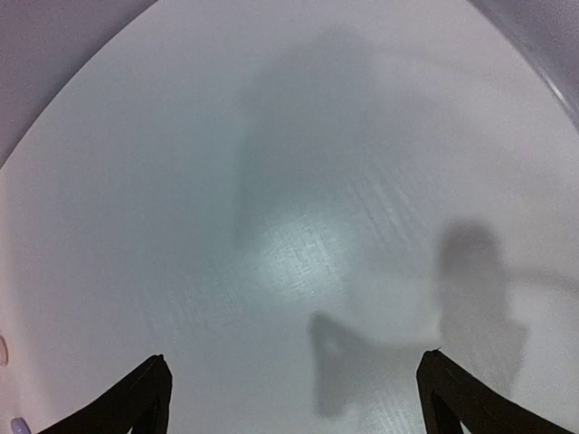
the point at (x=131, y=26) vs the point at (x=541, y=190) nearer: The point at (x=541, y=190).
sensor-to-point at (x=445, y=336) distance: 6.9 inches.
the point at (x=98, y=32) distance from the point at (x=445, y=336): 19.6 inches.
lens-to-point at (x=98, y=32) distance: 11.9 inches.
3D distance between the point at (x=541, y=190) and the point at (x=114, y=35): 19.4 inches.
the point at (x=409, y=349) depth from viewpoint: 7.1 inches.
the point at (x=114, y=35) depth from viewpoint: 12.5 inches.
